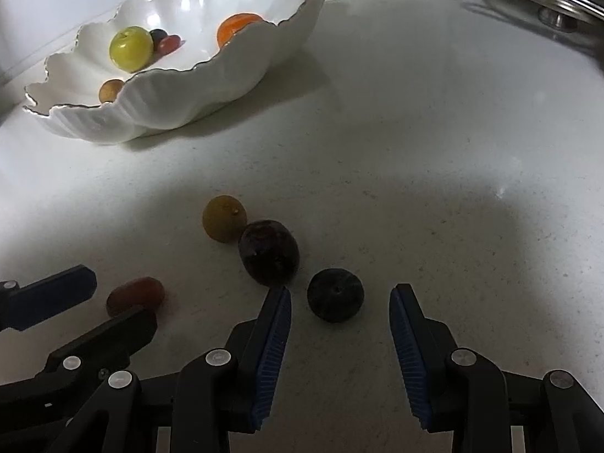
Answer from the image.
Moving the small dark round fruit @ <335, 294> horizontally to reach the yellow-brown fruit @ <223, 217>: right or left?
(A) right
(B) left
B

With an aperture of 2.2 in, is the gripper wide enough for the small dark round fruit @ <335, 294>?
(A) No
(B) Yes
B

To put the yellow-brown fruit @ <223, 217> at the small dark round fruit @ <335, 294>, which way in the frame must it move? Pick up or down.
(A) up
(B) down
B

